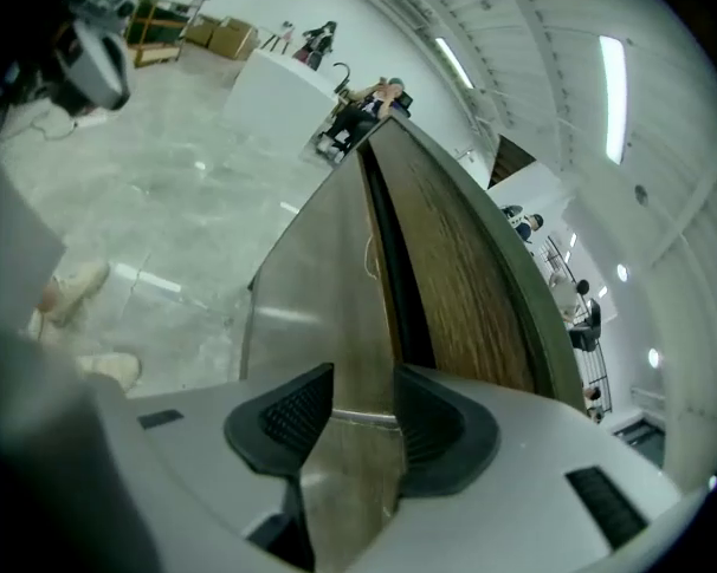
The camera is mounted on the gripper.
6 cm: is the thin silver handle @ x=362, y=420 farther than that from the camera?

Yes

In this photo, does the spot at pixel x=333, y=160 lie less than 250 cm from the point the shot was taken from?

Yes

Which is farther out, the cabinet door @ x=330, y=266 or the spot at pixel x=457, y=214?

The cabinet door @ x=330, y=266

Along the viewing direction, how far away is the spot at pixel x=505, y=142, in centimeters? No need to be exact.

Approximately 262 cm

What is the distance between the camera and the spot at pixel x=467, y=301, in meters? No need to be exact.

Approximately 0.09 m

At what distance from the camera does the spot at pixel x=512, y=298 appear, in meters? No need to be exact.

Approximately 0.07 m

